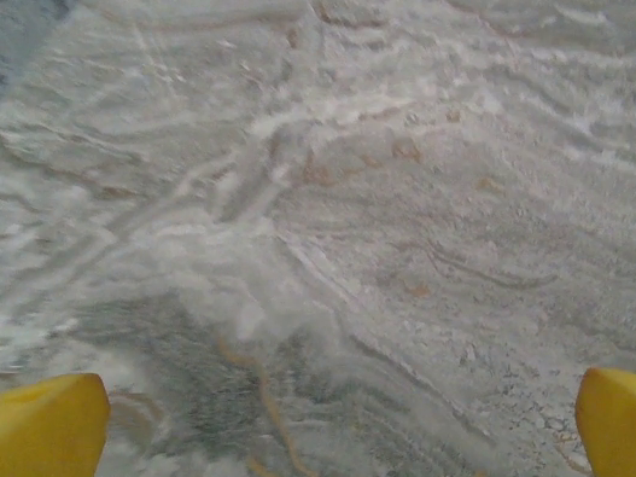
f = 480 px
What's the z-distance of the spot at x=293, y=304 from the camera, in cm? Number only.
18.7
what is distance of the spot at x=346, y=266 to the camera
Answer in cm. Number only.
19.4
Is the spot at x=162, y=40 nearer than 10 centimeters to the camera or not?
No
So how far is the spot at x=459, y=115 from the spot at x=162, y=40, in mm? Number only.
190
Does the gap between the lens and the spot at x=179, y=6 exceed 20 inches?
No
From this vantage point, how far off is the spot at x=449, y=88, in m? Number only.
0.248
